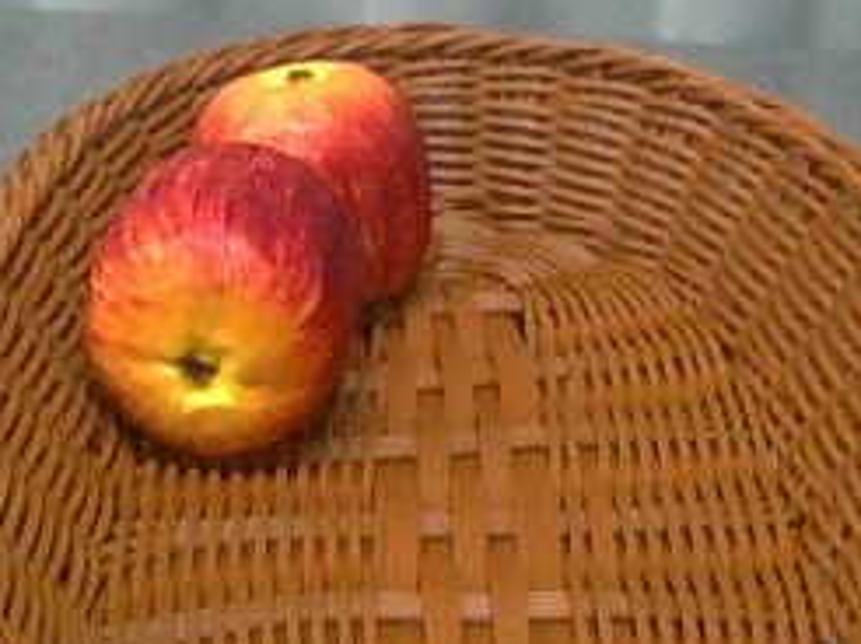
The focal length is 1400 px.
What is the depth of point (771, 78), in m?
0.629
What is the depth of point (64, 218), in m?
0.367
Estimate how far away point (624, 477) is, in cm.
34.6
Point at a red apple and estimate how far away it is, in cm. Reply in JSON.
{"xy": [320, 113], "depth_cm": 37.2}
